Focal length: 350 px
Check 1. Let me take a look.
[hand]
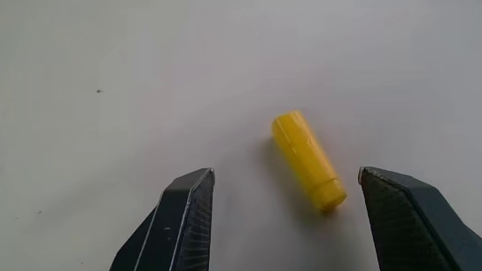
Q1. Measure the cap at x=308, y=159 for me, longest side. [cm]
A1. 3.6

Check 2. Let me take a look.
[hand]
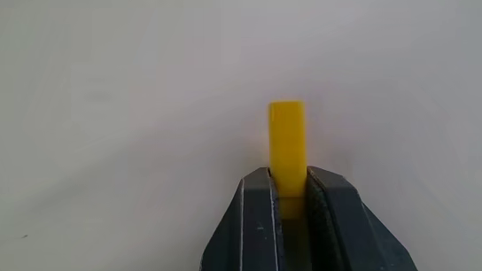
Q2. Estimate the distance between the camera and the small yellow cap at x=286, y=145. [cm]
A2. 9.1

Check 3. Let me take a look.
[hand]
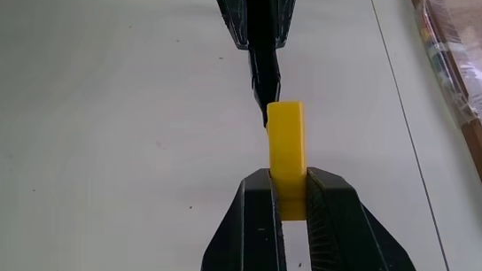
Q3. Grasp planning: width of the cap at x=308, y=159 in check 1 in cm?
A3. 1.2

